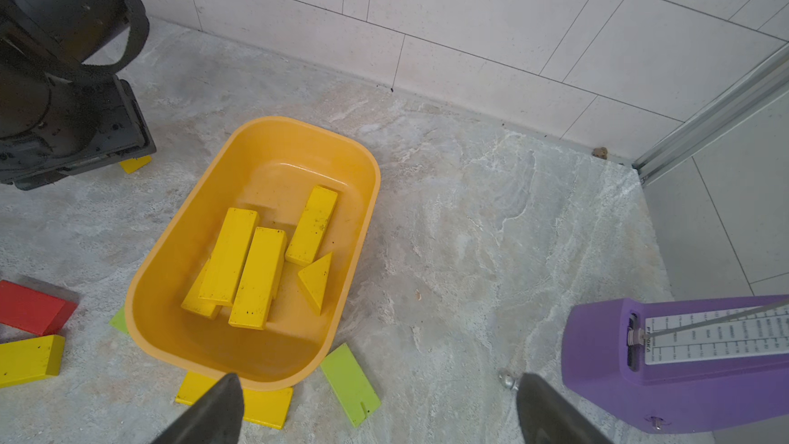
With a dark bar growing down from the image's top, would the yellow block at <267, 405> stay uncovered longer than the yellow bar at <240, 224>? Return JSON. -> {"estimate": "yes"}
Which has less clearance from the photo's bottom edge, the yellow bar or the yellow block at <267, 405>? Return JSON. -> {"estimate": "the yellow block"}
